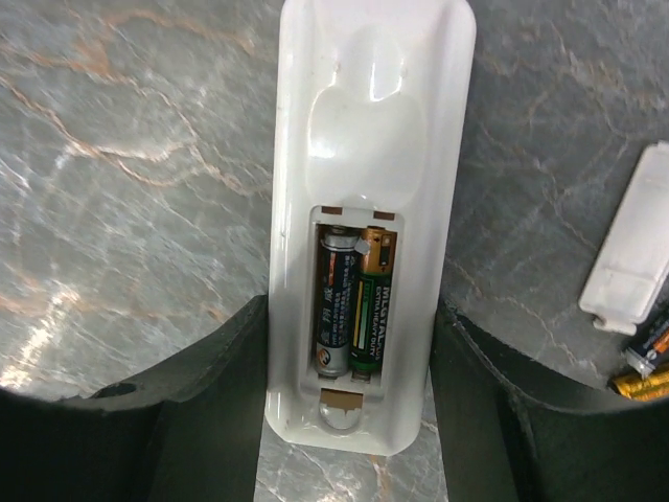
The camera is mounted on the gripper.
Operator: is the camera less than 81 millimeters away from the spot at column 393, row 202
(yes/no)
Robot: no
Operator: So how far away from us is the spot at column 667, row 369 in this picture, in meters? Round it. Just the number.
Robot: 0.15
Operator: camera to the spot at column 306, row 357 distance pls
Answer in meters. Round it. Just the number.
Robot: 0.13
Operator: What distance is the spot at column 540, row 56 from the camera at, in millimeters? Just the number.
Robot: 126
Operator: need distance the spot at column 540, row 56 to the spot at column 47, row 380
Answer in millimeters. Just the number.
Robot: 200
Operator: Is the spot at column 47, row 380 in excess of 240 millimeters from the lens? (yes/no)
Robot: no
